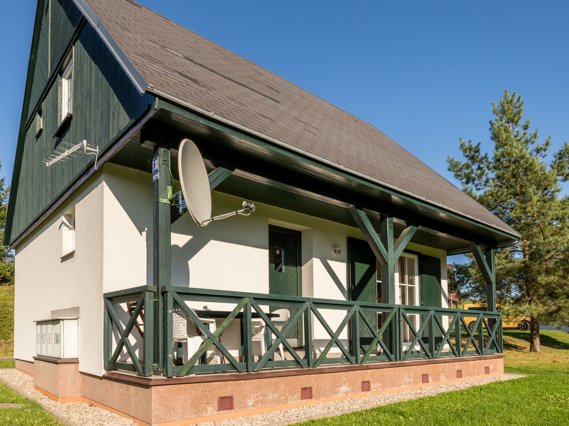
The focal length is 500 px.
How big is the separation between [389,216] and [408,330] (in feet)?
12.0

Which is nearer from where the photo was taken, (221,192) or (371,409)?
(371,409)

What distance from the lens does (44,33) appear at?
31.9 ft

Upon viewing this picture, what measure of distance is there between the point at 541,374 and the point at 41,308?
9.17 meters

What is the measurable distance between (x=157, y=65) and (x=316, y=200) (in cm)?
319

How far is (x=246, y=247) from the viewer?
7669 millimetres

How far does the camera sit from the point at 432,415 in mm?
5116

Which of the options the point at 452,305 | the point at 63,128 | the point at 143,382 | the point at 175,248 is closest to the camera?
the point at 143,382

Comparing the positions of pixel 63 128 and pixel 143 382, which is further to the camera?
pixel 63 128

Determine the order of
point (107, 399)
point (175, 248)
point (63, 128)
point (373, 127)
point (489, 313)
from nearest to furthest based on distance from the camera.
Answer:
point (107, 399) → point (175, 248) → point (63, 128) → point (489, 313) → point (373, 127)

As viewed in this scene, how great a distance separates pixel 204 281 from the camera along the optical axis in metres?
6.98

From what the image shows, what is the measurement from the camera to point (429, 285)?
11.5 metres

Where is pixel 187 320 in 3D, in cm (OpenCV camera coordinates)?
(-117, 129, 611)

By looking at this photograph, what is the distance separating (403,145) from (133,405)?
35.9 feet

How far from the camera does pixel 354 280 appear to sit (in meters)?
9.56

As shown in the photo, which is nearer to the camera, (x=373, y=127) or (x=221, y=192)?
(x=221, y=192)

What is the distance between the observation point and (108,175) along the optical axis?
6.27 m

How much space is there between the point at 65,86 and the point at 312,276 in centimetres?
527

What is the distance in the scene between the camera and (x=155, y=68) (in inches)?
214

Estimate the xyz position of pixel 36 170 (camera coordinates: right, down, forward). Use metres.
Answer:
(-4.86, -0.84, 9.83)

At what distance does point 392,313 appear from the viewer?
299 inches

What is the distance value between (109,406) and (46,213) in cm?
432

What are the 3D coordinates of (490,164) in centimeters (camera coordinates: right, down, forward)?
(731, -174, 1790)
